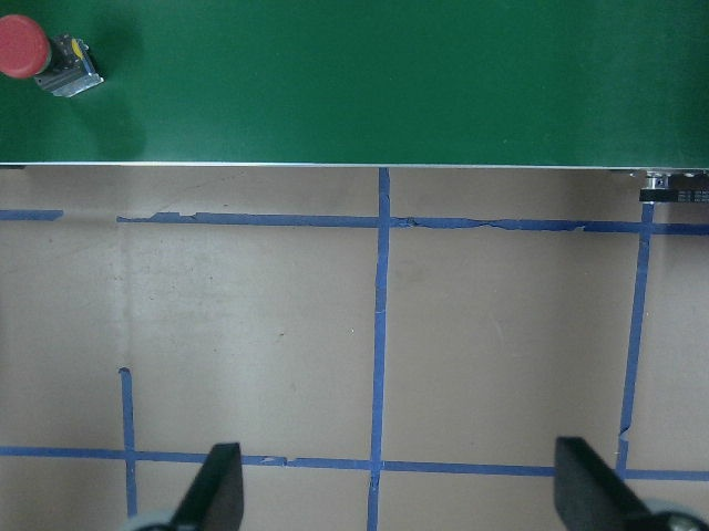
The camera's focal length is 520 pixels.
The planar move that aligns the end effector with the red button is 23.5 centimetres to the left and 18.8 centimetres up.
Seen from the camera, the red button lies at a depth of 34.2 centimetres.
